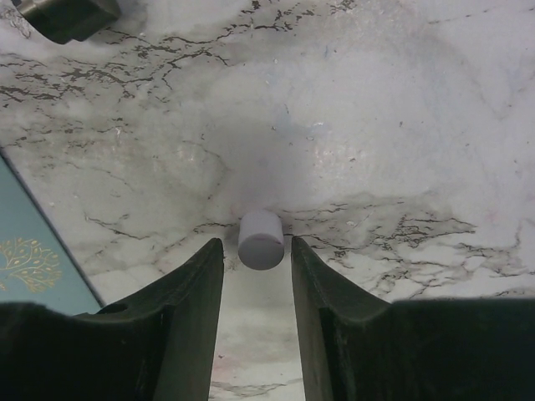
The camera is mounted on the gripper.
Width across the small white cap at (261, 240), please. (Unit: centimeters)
1.9 centimeters
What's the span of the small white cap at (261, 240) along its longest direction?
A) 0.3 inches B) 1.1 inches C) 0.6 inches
B
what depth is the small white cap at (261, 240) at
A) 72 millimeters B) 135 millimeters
B
